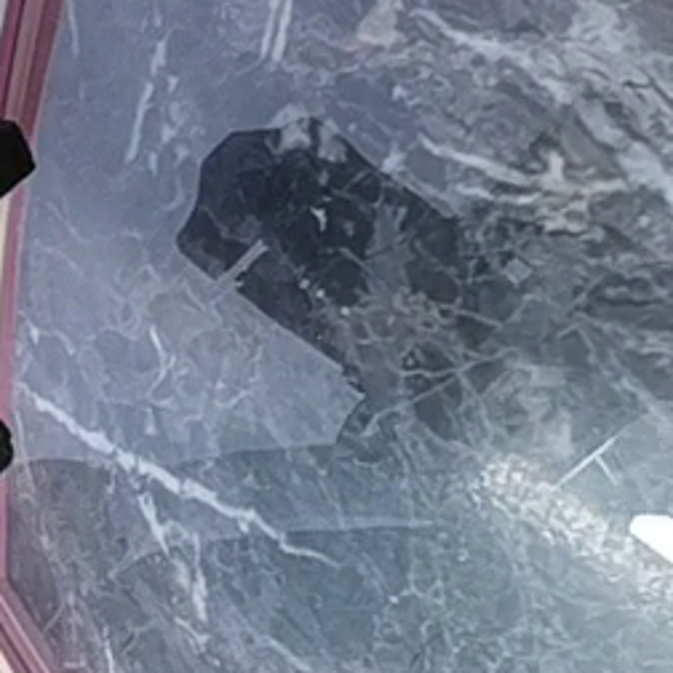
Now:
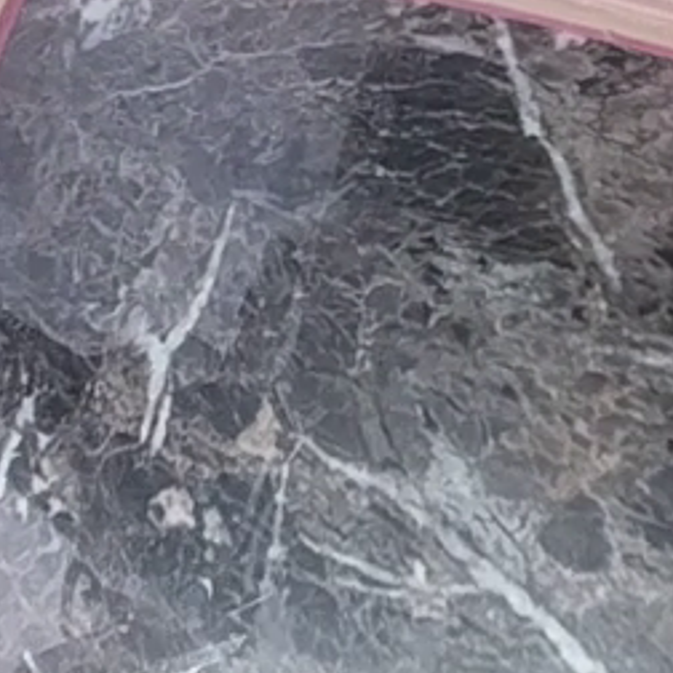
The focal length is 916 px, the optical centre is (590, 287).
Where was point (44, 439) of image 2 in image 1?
[173, 81]
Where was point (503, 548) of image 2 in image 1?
[662, 124]
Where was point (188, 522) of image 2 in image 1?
[303, 141]
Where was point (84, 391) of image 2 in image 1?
[211, 17]
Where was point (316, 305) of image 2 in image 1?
out of view
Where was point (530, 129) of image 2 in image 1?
out of view
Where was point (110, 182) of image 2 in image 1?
out of view
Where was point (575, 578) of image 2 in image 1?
out of view
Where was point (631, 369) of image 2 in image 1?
out of view
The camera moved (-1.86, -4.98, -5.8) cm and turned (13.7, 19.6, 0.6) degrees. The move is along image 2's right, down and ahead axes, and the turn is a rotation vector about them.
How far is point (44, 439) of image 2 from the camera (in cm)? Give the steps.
Match in image 1: (173, 81)
Lens distortion: too large to triangulate
Depth by eye: about 23.7 cm
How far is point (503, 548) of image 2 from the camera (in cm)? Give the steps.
Match in image 1: (662, 124)
Lens distortion: too large to triangulate
Depth by eye: about 19.9 cm
